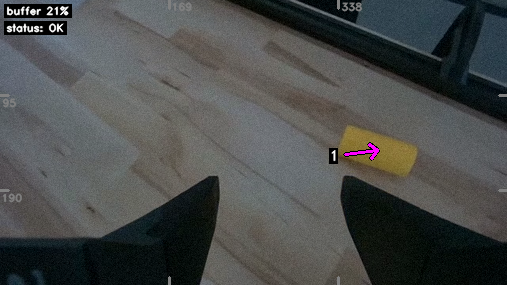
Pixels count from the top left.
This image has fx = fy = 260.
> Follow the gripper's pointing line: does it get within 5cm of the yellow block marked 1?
No.
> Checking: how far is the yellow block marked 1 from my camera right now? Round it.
22cm.
